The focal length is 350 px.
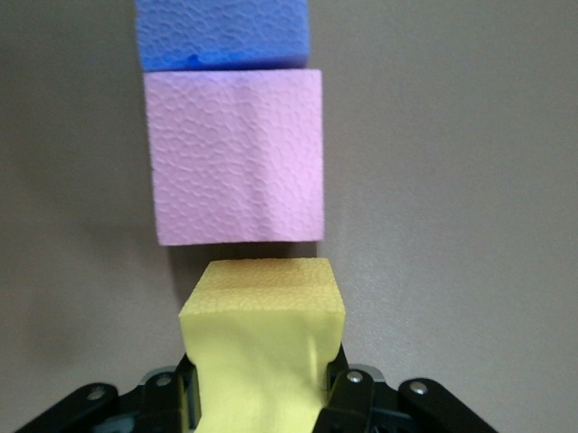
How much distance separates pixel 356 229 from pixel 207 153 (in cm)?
10.1

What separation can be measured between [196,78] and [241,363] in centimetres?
9.7

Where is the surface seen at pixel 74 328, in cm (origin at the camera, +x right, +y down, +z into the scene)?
(-11.8, 6.1, 18.9)

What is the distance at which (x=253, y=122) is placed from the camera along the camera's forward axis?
0.371 feet

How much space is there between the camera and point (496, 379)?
0.21 metres

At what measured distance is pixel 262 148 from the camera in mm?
114

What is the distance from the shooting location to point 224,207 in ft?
0.38

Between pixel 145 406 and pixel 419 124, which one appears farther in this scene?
pixel 419 124

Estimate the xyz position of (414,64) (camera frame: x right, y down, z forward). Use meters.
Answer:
(0.063, -0.079, 0.177)

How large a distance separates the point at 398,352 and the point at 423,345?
0.048 ft

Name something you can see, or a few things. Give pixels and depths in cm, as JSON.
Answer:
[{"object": "yellow block", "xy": [262, 346], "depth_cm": 12.2}]

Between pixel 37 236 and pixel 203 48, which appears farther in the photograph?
pixel 37 236

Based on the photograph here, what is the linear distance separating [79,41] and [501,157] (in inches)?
8.82

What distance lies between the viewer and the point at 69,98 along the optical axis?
172mm

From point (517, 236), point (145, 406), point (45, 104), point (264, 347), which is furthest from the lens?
point (517, 236)

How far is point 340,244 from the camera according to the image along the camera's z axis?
0.622 ft

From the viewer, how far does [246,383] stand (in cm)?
12.6

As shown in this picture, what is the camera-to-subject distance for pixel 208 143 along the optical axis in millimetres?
113
